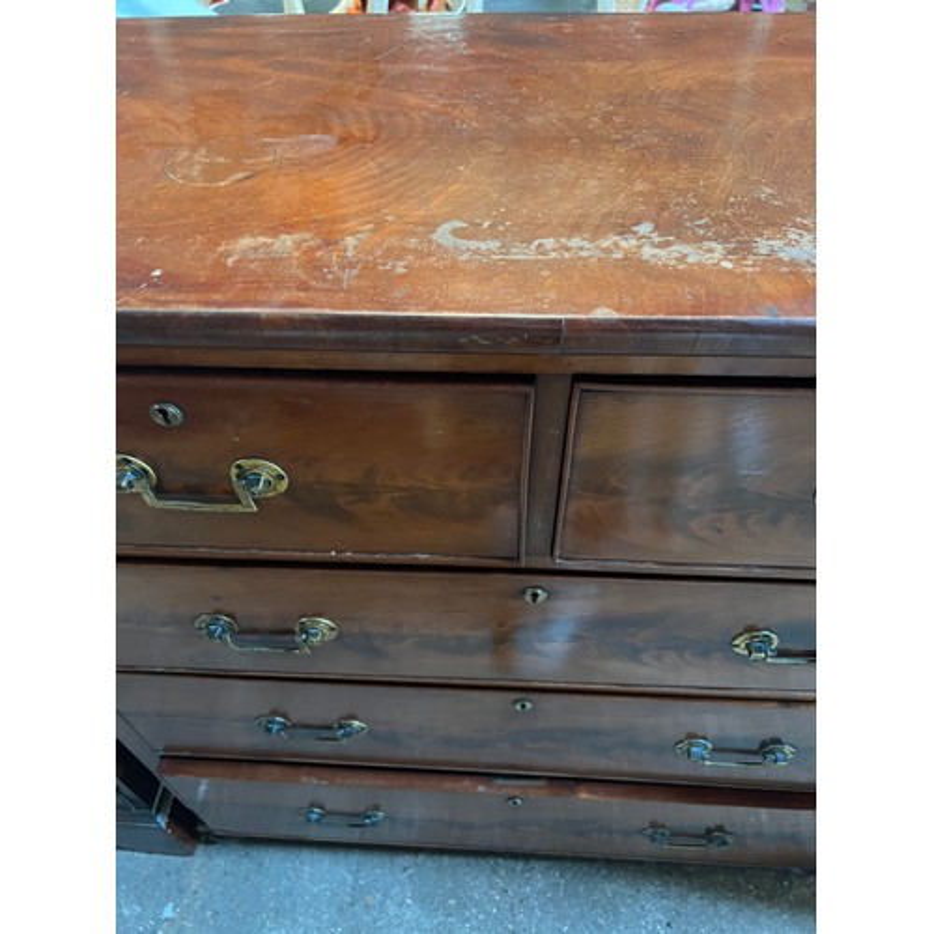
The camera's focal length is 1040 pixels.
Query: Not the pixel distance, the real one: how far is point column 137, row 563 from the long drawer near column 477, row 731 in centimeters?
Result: about 50.4 centimetres
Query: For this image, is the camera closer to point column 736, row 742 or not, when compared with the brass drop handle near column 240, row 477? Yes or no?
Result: no
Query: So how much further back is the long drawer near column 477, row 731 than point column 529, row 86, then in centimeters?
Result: about 24.2 centimetres
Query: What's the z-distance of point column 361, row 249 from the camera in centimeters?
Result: about 89.8 centimetres
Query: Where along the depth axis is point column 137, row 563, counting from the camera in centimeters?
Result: about 109.8 centimetres
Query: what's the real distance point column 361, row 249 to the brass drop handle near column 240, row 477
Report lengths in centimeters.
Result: about 24.3 centimetres
